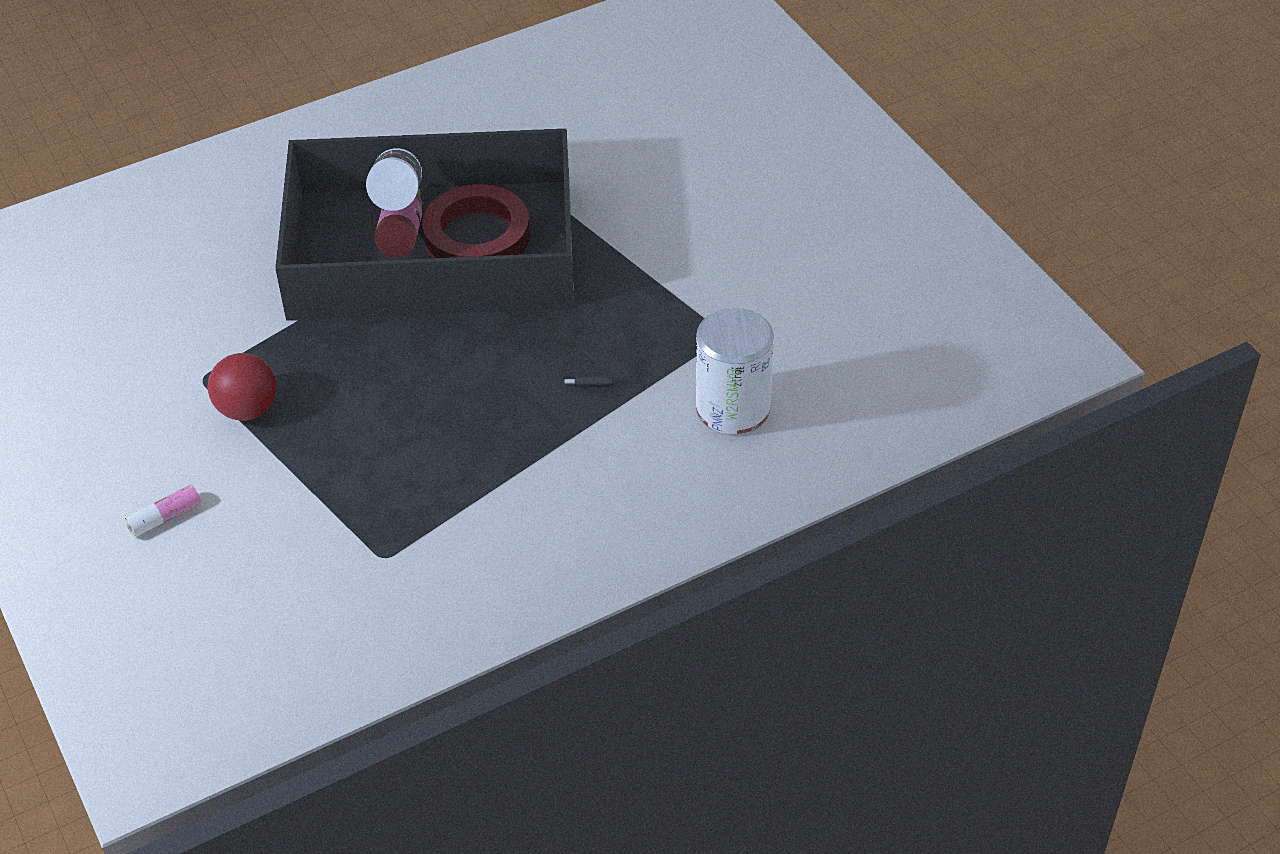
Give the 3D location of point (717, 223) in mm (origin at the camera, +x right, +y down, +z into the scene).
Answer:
(84, -221, 2181)

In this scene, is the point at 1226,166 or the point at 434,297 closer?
the point at 434,297

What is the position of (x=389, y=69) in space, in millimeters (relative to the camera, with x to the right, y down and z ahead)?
(-451, -644, 3616)

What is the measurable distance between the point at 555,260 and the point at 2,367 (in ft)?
1.890

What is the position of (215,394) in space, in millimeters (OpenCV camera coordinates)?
(-414, -32, 1958)

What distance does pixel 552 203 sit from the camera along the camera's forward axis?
220.0 cm

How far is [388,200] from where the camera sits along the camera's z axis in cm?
203.0

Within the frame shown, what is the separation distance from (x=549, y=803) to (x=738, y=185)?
2.551ft

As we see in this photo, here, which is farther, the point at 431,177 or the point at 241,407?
the point at 431,177

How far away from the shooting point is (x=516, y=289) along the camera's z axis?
2072 mm

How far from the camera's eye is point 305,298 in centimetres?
206.7

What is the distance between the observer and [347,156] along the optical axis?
2181 mm

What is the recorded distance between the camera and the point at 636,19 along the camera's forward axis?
7.949 feet

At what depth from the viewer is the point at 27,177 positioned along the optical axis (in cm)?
343.5

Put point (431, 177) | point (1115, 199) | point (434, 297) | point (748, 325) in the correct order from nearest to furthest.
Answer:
point (748, 325) → point (434, 297) → point (431, 177) → point (1115, 199)

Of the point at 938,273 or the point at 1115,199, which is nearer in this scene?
the point at 938,273

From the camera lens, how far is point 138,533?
1893mm

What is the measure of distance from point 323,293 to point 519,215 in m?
0.233

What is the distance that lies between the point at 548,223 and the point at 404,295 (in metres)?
0.199

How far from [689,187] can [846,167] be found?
0.178m

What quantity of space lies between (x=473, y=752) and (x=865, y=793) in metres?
0.576

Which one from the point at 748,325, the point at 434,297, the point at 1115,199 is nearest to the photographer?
the point at 748,325

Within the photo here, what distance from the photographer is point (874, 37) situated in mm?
3658
